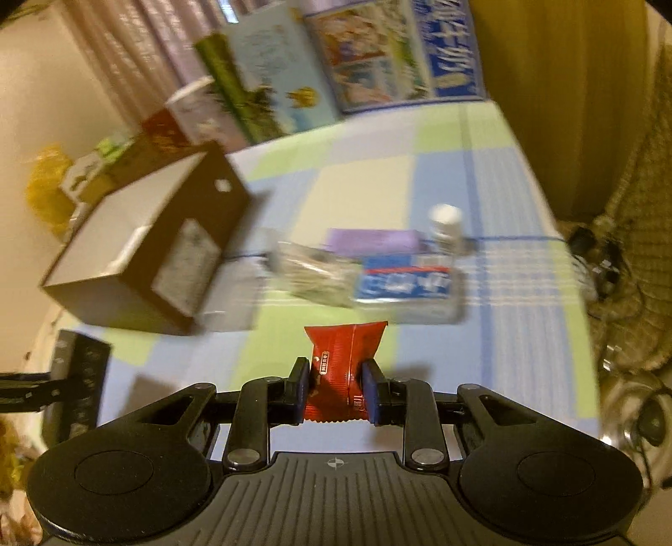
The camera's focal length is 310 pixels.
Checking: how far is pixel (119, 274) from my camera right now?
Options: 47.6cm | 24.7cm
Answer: 24.7cm
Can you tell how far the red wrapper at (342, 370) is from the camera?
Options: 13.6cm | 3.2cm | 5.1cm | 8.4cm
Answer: 13.6cm
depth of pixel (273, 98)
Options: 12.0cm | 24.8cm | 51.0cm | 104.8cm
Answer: 51.0cm
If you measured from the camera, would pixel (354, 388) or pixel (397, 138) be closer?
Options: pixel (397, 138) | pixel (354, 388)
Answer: pixel (354, 388)
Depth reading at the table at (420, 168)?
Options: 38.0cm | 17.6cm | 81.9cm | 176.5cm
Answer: 38.0cm
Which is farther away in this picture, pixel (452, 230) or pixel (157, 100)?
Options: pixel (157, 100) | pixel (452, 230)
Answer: pixel (157, 100)
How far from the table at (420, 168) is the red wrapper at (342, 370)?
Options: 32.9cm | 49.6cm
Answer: 32.9cm
